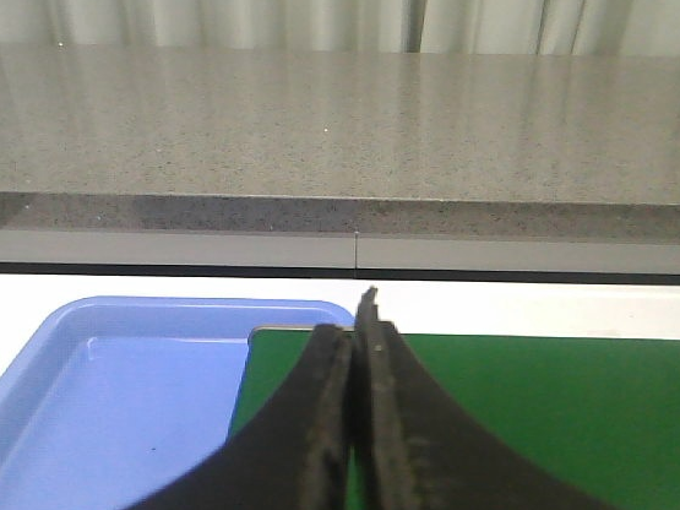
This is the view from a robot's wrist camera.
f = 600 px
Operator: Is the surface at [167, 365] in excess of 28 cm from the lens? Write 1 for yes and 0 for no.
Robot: 1
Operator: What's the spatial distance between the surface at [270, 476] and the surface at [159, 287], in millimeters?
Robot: About 571 mm.
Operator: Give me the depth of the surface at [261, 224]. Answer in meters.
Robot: It's roughly 0.595 m from the lens.
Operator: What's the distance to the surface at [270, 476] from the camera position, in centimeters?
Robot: The depth is 6.7 cm.
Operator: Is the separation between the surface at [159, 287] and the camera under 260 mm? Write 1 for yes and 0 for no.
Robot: 0
